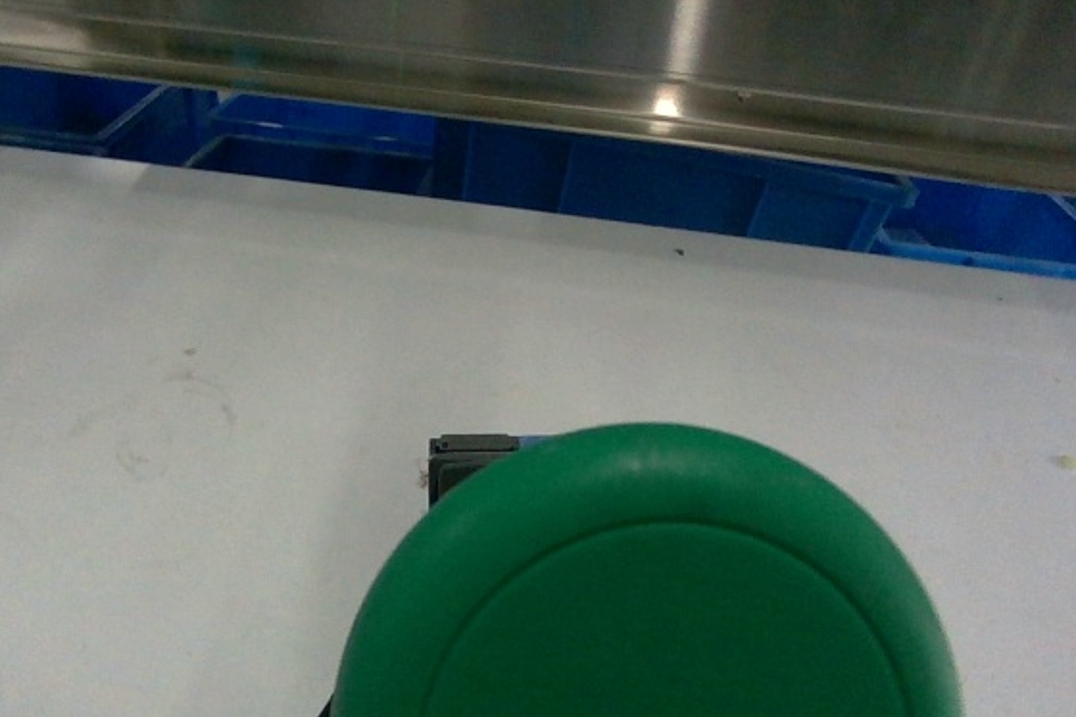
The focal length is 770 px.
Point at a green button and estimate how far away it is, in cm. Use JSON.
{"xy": [644, 662], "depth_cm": 6.9}
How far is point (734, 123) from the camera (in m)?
0.425
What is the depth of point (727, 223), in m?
0.787
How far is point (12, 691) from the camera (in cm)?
29.8
